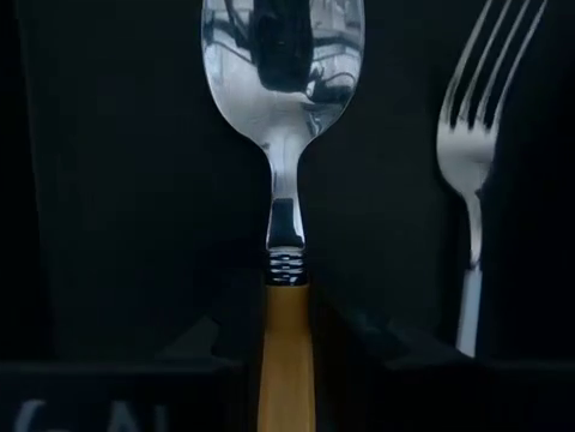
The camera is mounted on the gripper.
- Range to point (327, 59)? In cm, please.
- about 10.6 centimetres
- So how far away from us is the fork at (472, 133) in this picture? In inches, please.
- about 5.2 inches
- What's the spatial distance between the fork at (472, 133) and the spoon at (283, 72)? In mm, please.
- about 68 millimetres
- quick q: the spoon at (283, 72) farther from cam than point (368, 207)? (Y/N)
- N
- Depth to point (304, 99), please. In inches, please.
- about 4.2 inches
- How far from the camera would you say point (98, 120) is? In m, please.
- about 0.110 metres
